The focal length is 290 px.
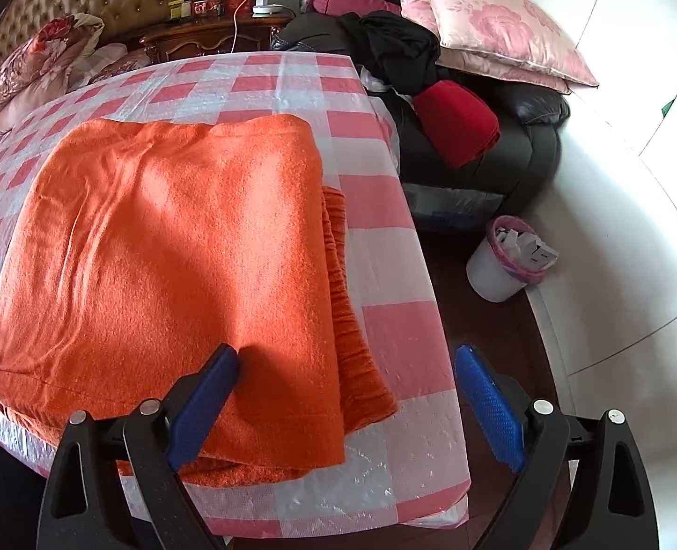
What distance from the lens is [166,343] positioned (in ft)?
0.360

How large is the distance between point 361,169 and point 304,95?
150 mm

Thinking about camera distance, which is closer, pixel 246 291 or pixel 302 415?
pixel 302 415

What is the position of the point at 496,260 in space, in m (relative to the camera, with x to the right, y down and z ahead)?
(0.475, -0.044, 0.777)

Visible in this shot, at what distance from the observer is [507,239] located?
0.760m

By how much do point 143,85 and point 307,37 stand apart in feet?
1.292

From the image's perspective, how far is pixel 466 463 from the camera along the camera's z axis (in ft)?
0.399

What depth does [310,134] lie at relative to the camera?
0.165m

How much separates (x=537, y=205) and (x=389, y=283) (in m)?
0.956

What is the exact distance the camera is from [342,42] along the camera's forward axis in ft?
1.702

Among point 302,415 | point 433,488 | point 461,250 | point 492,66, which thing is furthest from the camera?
point 461,250

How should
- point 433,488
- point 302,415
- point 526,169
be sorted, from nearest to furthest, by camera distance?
point 302,415 → point 433,488 → point 526,169

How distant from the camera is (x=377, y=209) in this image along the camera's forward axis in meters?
0.204

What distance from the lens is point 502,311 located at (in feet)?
2.948

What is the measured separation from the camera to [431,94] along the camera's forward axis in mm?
503

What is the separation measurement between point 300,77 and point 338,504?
0.430 m

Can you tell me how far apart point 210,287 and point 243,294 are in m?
0.020

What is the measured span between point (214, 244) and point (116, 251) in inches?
2.50

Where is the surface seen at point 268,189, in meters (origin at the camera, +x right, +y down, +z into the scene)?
(-0.035, -0.043, 0.138)

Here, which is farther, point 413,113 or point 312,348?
point 413,113

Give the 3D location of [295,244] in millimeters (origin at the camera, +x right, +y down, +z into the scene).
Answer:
(-18, -13, 118)

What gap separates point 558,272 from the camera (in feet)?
2.451

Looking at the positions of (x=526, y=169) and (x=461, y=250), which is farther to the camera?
(x=461, y=250)
